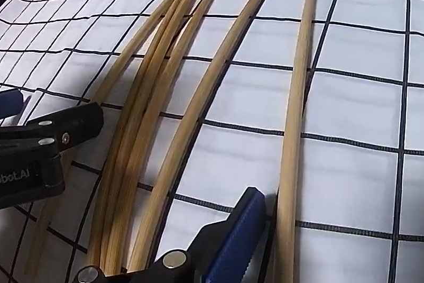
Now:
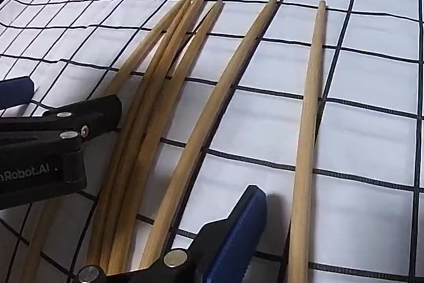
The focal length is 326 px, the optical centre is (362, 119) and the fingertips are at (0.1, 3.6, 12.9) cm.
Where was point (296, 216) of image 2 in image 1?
[284, 179]
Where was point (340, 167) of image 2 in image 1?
[328, 131]
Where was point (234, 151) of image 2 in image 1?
[228, 120]
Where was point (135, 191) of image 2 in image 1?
[136, 163]
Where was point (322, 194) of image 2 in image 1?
[310, 156]
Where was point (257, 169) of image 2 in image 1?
[249, 135]
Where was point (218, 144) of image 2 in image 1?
[212, 114]
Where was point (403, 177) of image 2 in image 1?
[388, 140]
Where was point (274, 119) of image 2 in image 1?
[265, 89]
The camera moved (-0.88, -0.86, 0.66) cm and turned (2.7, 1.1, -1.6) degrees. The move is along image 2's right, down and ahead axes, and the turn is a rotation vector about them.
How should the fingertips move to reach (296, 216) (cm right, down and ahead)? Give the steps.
Same point in image 1: (284, 179)
Lens distortion: too large to triangulate
Depth ≈ 11.8 cm
Right of the camera ≈ -2.5 cm
Down from the camera ≈ 3.7 cm
Offset = (right, down, depth) − fingertips = (-2.5, 3.7, 11.8) − (0.1, 3.6, 12.9) = (-2.6, 0.1, -1.1) cm
Between the fingers? maybe
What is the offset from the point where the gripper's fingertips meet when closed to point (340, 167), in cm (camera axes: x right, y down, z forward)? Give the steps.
Same point in image 1: (328, 131)
Lens distortion: small
Without the rotation = (328, 131) rotated by (-2.7, -1.1, 1.6) degrees = (321, 145)
Parallax in y = 145 − 167 = -22 px
Pixels from centre = 145 − 119 = 26 px
Depth = (focal length × move down − pixels from centre × move ahead) / parallax = (326 × (-0.86) − 26 × 0.66) / (-22) = (-280.36 − 17.16) / (-22) = -297.52 / (-22) = 13.5 cm
Right of the camera = (x − centre x) × depth / focal length = (340 − 362) × 13.5 / 326 = -0.9 cm
Down from the camera = (y − centre y) × depth / focal length = (167 − 119) × 13.5 / 326 = 2.0 cm
Offset = (right, down, depth) − fingertips = (-0.9, 2.0, 13.5) − (0.1, 3.6, 12.9) = (-1.0, -1.6, 0.6) cm
Between the fingers? maybe
